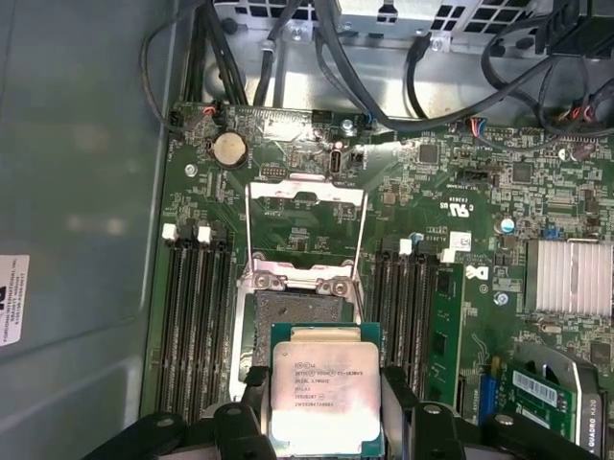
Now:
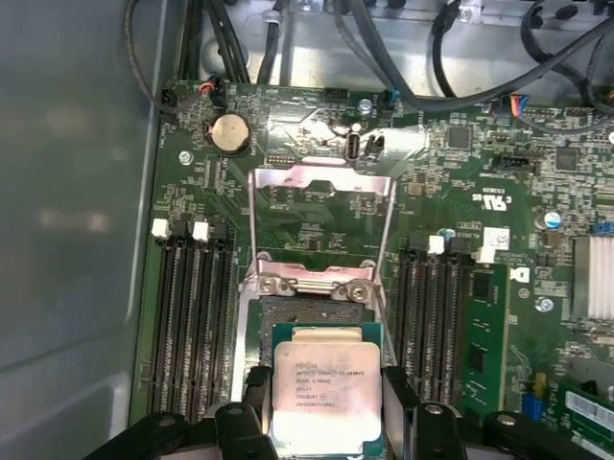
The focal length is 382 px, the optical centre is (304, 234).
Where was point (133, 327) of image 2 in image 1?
[145, 317]
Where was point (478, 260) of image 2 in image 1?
[441, 260]
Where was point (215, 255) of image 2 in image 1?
[216, 255]
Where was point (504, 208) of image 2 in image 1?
[467, 215]
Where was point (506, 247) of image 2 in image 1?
[468, 249]
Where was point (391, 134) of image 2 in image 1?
[370, 150]
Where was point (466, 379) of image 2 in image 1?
[431, 362]
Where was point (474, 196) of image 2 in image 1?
[441, 205]
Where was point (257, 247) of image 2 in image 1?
[252, 248]
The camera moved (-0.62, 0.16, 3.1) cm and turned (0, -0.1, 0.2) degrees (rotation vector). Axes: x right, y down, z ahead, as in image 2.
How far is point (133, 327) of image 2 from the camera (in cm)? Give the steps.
In image 1: (145, 317)
Lens distortion: small
With the camera's turn undone = (145, 317) rotated by (0, 0.1, -0.2) degrees = (146, 317)
Disparity in x = 146 - 133 = 13 px
Pixels from centre = 146 - 304 = -158 px
Depth = (focal length * move right - pixels from centre * move ahead) / disparity = (382 * (-0.62) - (-158) * 3.1) / 13 = (-236.84 - (-489.8)) / 13 = 252.96 / 13 = 19.5 cm
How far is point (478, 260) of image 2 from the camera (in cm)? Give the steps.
In image 1: (441, 260)
Lens distortion: small
With the camera's turn undone = (441, 260) rotated by (0, 0.1, -0.2) degrees = (442, 260)
Disparity in x = 442 - 478 = -36 px
Pixels from centre = 442 - 304 = 138 px
Depth = (focal length * move right - pixels from centre * move ahead) / disparity = (382 * (-0.62) - 138 * 3.1) / (-36) = (-236.84 - 427.8) / (-36) = -664.64 / (-36) = 18.5 cm
